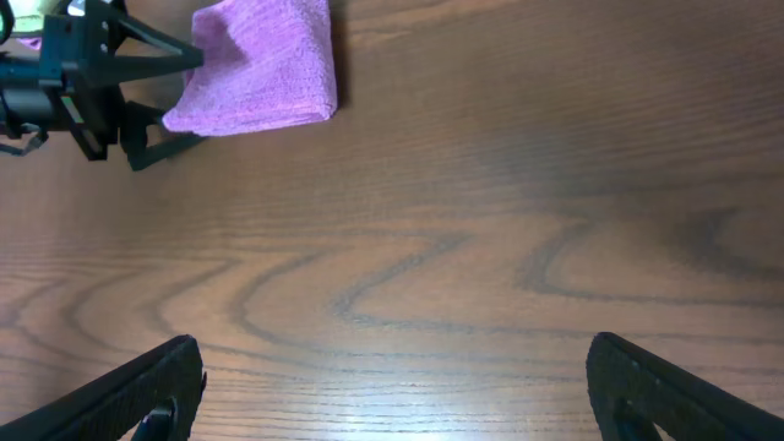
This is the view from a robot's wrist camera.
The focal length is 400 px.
Does the purple cloth at pixel column 260, row 87 lie on the left-hand or right-hand side of the gripper?
left
Along the gripper's pointing direction, would the purple cloth at pixel column 260, row 87 lie beyond a 24 inches advance? Yes or no?
no
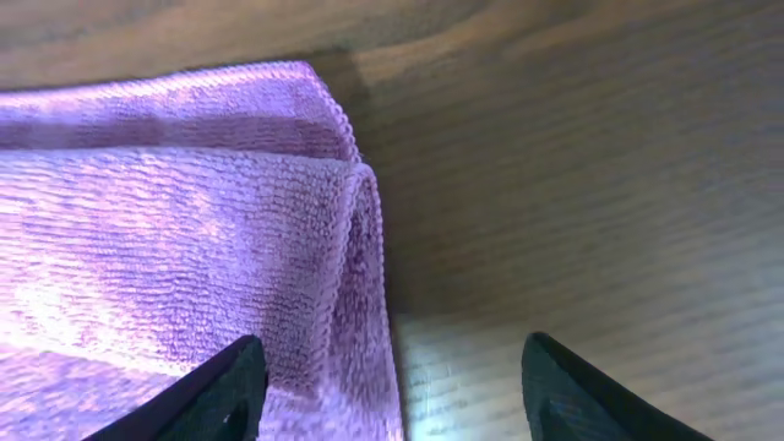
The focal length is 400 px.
Does the purple cloth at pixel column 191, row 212 lie on the left-hand or right-hand side of the gripper?
left
Along the gripper's pointing direction, would the purple cloth lie beyond a 1.6 inches advance? Yes or no?
no
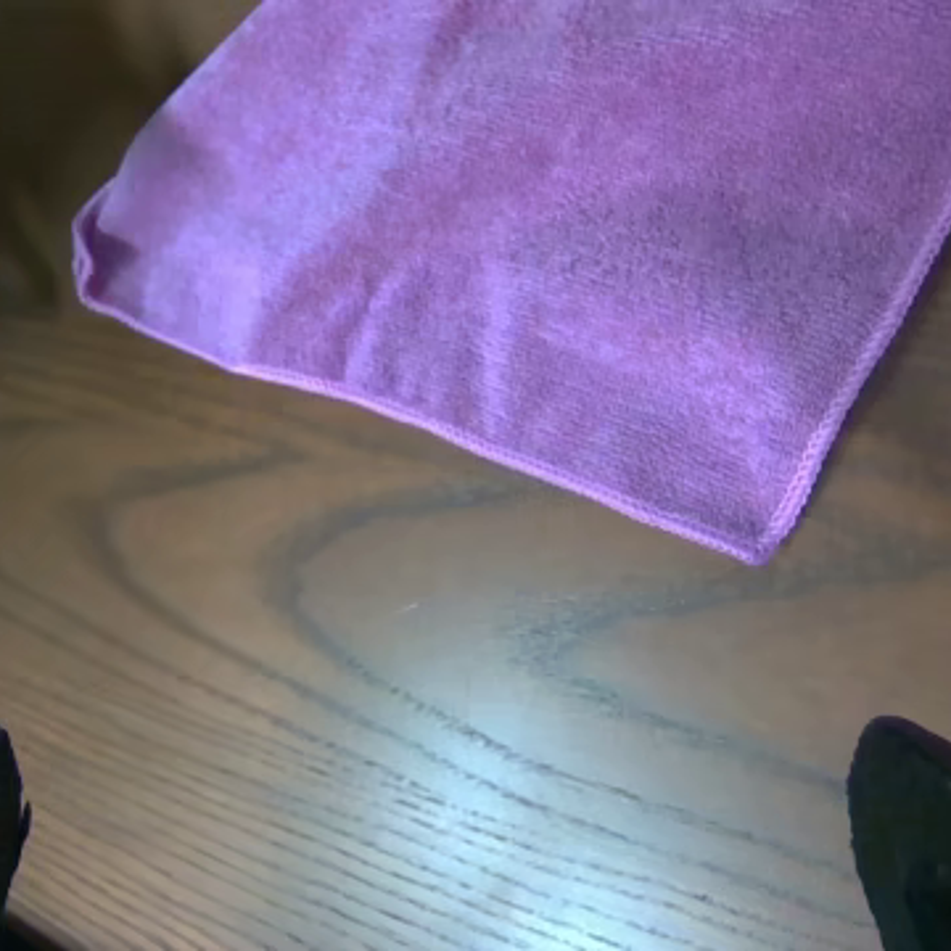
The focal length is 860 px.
Does the purple cloth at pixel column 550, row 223 lie on the left-hand or right-hand side of the gripper?
right
Along the gripper's pointing direction, would the purple cloth lie beyond a 10 inches advance? Yes or no?
no
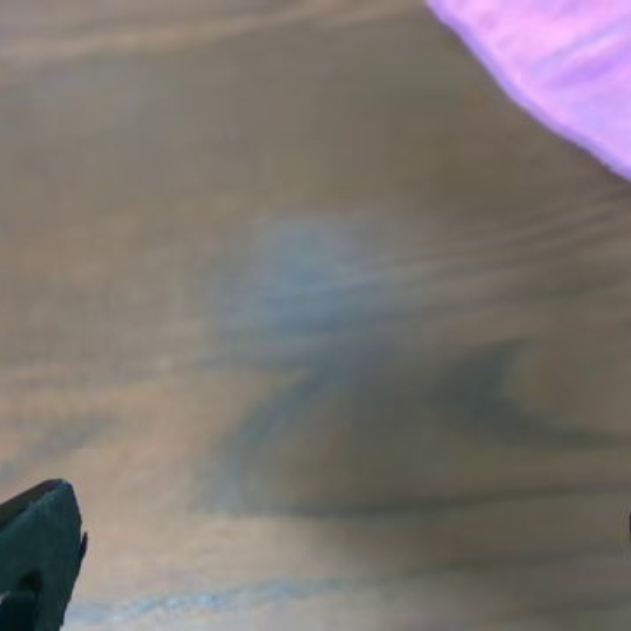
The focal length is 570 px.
Does the purple cloth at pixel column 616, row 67 lie on the left-hand or right-hand side of the gripper?
right
Along the gripper's pointing direction, would the purple cloth lie beyond a 20 inches advance? Yes or no?
no
